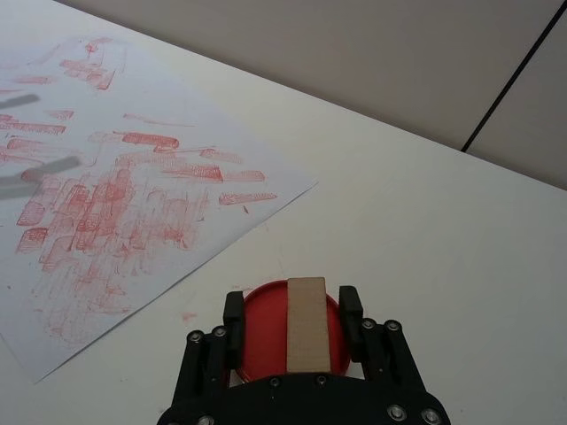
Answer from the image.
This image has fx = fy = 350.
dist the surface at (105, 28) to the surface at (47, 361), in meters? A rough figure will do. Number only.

0.35

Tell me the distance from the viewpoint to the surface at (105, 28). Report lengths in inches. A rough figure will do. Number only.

15

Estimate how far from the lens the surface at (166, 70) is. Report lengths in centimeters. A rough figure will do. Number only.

34

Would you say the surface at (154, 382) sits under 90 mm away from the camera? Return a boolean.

False

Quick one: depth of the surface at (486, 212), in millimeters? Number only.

293

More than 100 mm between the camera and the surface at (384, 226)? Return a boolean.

True

